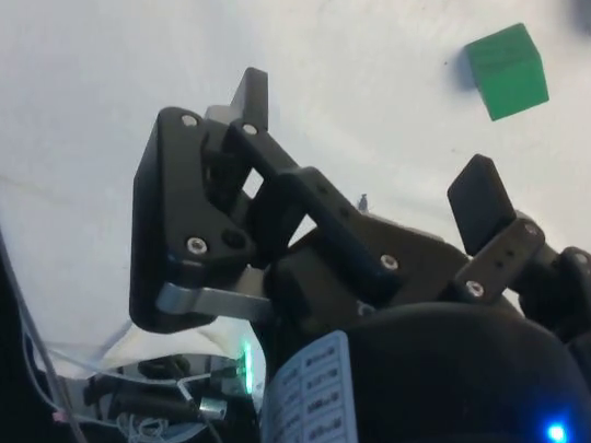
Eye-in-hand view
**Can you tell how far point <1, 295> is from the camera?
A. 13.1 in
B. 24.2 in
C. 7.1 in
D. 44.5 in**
D

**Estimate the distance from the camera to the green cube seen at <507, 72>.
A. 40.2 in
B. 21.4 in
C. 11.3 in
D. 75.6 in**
B

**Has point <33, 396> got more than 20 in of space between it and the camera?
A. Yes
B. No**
A

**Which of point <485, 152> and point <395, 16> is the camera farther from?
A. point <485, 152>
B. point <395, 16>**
A

